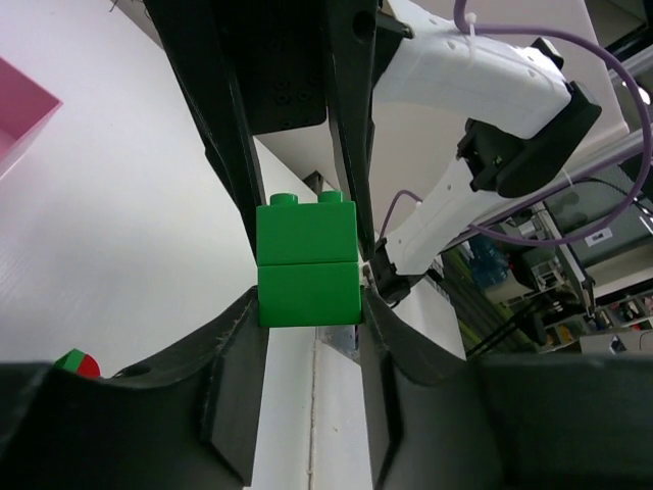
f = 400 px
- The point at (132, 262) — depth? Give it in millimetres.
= 413
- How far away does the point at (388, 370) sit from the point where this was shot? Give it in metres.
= 0.074
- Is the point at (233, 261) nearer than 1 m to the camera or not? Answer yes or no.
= Yes
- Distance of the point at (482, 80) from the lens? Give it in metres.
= 0.305
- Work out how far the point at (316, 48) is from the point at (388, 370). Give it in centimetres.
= 13.9
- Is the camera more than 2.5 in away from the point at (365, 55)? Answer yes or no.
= Yes
